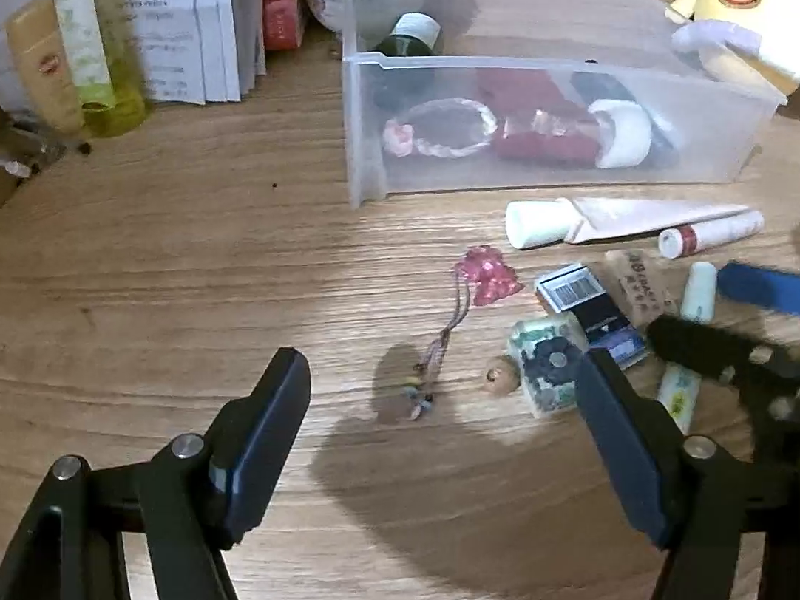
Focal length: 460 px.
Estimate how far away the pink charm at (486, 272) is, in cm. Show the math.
Physical size ≈ 2.5 cm
Endpoints: (471, 247), (501, 298)
Size in the image = √((501 - 471)² + (298 - 247)²) = 59 px
Depth = focal length · physical size / size in the image = 460 · 2.5 / 59 = 19.5 cm
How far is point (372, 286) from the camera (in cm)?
18.5
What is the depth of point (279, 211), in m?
0.210
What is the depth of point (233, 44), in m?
0.239
